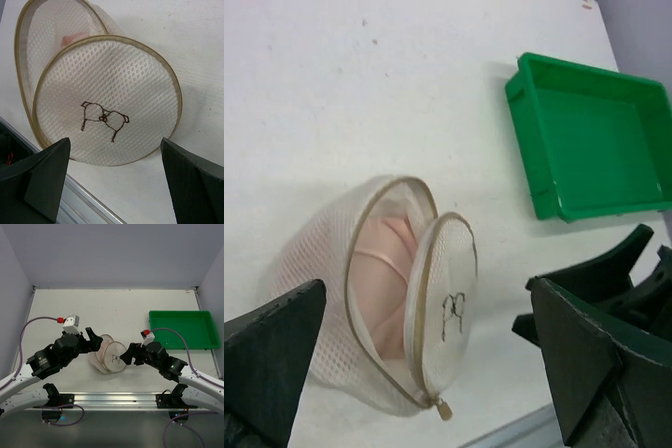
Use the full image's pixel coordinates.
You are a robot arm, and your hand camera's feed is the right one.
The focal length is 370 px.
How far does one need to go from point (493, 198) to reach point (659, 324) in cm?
28.9

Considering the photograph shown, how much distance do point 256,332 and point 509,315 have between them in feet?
1.290

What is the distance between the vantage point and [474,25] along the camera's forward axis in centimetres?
55.5

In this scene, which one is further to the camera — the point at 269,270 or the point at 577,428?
the point at 269,270

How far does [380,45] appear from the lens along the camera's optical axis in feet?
1.511

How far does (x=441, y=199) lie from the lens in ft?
1.468

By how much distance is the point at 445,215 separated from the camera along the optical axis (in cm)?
30.0

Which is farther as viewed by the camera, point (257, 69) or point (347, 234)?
point (257, 69)

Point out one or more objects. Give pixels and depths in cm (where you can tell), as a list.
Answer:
- laundry bag (315, 275)
- bra (381, 287): 26.8 cm

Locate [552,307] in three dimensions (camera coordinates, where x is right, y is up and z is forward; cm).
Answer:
(3.6, -2.8, 12.2)

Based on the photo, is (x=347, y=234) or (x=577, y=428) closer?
(x=577, y=428)

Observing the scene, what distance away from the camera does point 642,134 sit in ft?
2.351

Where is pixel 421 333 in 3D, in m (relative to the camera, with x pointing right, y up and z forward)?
(-0.019, -0.079, 0.261)

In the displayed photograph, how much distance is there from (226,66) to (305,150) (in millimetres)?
109

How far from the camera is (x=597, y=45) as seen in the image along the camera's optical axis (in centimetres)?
71.9

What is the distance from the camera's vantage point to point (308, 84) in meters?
0.400

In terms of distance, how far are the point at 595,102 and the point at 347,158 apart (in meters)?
0.484

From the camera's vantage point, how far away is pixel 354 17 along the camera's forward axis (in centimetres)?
45.3
